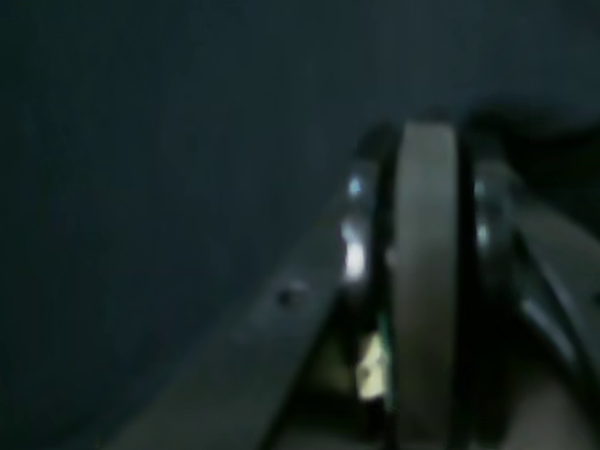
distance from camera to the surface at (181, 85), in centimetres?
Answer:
Close to 22.6 centimetres.
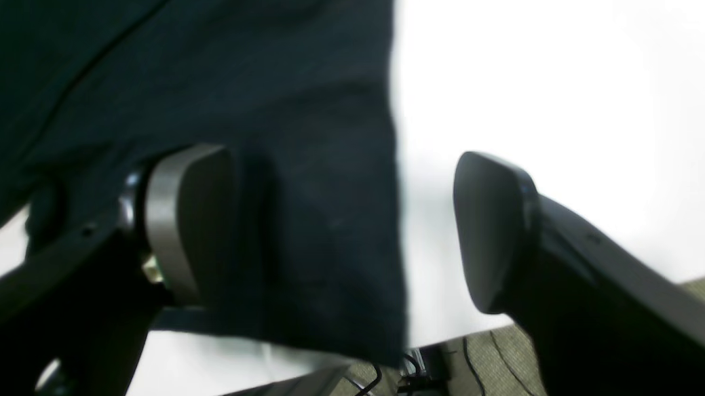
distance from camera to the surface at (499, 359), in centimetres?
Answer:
Close to 82.5 centimetres.
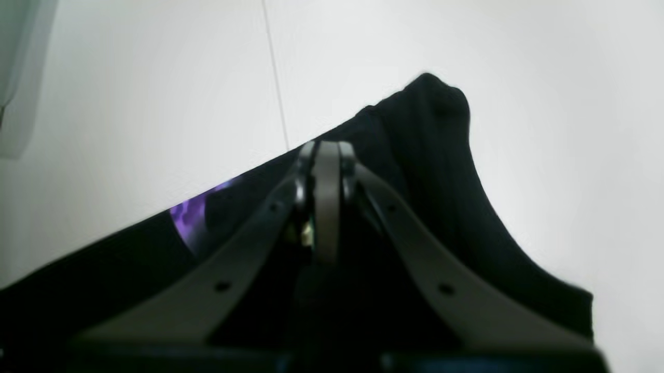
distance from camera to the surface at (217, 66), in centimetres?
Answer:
Close to 28.4 centimetres.
